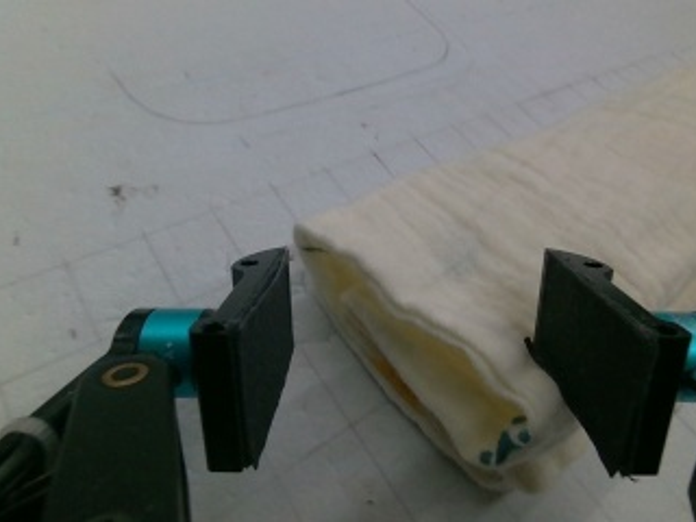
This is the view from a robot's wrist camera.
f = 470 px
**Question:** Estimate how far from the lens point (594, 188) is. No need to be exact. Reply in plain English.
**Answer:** Looks like 5 inches.

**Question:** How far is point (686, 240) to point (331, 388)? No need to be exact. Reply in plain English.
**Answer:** roughly 4 inches

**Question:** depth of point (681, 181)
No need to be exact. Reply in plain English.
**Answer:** 5 inches, roughly.

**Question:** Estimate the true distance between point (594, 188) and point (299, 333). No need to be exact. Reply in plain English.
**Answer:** They're about 4 inches apart.

